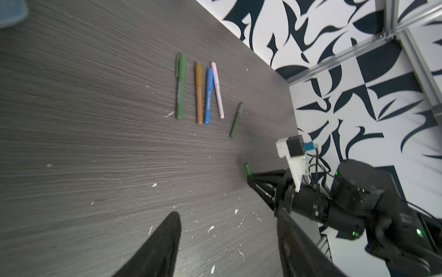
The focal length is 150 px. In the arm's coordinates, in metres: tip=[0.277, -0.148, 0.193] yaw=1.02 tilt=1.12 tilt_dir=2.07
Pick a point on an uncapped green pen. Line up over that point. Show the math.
Uncapped green pen: at (236, 119)
Where the gripper would land: (131, 214)
Error right in the image ~ 0.213 m
Error up in the image ~ 0.213 m
Image right, in the arm's axes = (cos(yaw), sin(yaw)) = (cos(1.02), sin(1.02)) = (0.523, 0.852)
Image up, in the arm's axes = (-sin(yaw), cos(yaw)) = (-0.852, 0.523)
Move = error right * image right + error up * image up = 0.213 * (0.523, 0.852) + 0.213 * (-0.852, 0.523) = (-0.070, 0.293) m
Target = tip + move = (0.277, -0.148) + (-0.070, 0.293) = (0.207, 0.145) m
Distance to move = sqrt((-0.070)**2 + 0.293**2) = 0.301 m
Lined up to begin with (within 0.02 m)? 0.301 >= 0.02, so no
